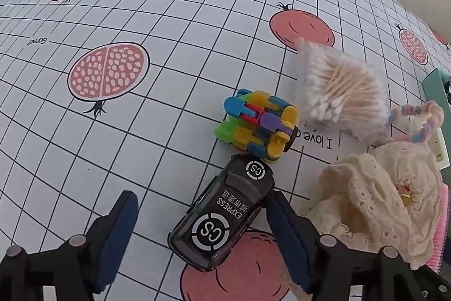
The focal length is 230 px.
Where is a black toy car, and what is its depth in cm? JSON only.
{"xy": [217, 219], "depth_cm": 10.8}
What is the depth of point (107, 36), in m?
0.190
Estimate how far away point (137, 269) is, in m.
0.123
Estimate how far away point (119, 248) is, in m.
0.081
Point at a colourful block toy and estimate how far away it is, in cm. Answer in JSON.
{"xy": [261, 123], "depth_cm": 11.8}
